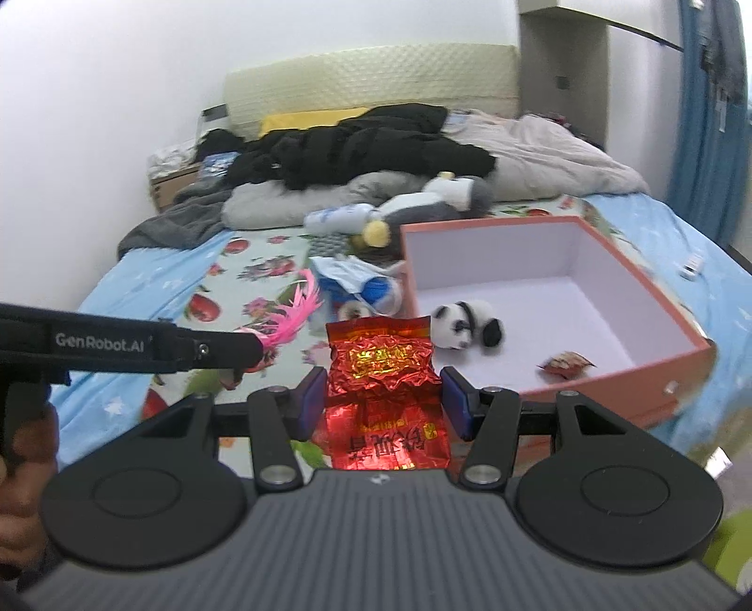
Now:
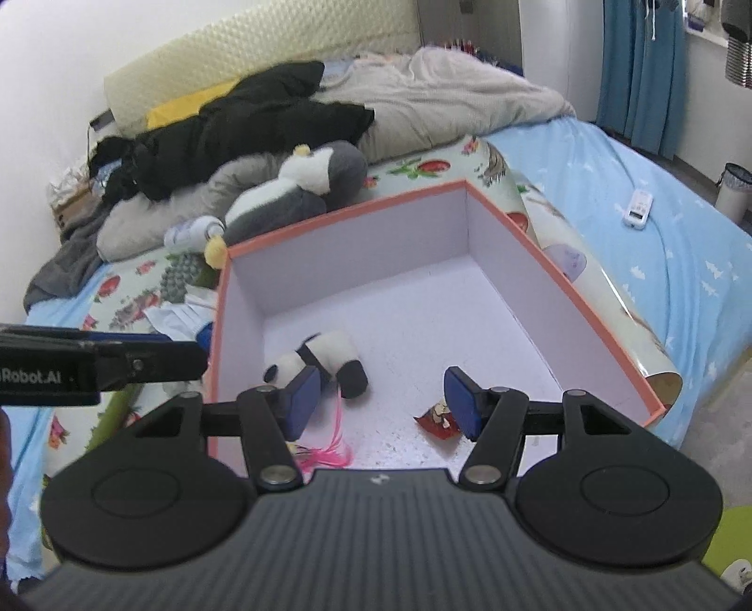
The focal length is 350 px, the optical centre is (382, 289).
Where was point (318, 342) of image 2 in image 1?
[471, 303]
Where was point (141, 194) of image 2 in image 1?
[274, 181]
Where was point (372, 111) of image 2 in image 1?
[494, 159]
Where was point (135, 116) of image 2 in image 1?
[249, 117]
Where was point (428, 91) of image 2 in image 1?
[533, 153]
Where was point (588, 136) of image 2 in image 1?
[658, 210]
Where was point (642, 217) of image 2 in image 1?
[693, 271]
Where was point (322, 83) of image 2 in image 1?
[443, 129]
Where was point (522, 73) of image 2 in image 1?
[606, 152]
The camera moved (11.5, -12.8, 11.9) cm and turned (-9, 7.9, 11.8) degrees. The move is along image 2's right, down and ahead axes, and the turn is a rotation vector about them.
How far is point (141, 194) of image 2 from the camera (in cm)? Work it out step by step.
Match in image 1: (274, 181)
Lens distortion: too large to triangulate
Depth ≈ 74.7 cm
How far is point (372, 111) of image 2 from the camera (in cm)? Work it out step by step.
Match in image 1: (494, 159)
Lens distortion: too large to triangulate
Depth ≈ 66.3 cm
